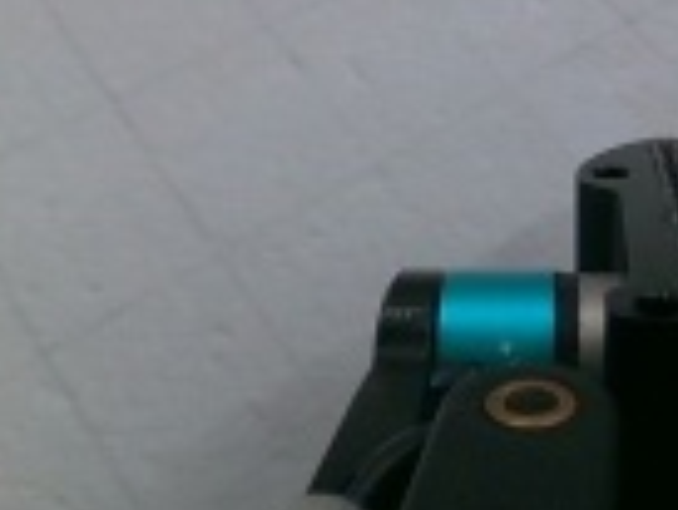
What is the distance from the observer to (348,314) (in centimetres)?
11.7

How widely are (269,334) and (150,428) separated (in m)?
0.01

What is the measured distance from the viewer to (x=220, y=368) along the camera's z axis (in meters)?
0.12

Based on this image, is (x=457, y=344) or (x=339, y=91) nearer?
(x=457, y=344)

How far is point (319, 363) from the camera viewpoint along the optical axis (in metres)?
0.12

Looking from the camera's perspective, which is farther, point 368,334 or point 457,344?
point 368,334

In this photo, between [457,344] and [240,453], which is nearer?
[457,344]

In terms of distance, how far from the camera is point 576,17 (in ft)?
0.44

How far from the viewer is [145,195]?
0.12 m

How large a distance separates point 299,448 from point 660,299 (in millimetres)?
46

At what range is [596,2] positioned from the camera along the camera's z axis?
0.447ft

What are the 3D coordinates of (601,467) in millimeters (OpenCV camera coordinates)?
(16, 13, 64)

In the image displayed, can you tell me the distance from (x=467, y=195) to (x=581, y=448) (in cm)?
6.1

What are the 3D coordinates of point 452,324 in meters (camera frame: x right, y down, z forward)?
(0.009, 0.005, 0.084)

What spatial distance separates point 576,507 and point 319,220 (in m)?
0.07

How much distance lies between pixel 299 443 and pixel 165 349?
1.7 centimetres

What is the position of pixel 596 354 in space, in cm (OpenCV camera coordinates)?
(1.9, 0.8, 8.0)

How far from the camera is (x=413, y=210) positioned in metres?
0.12

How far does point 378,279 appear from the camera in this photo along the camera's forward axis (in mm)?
119

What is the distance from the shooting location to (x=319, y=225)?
0.12 m

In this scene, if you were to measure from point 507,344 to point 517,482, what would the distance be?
0.02 m
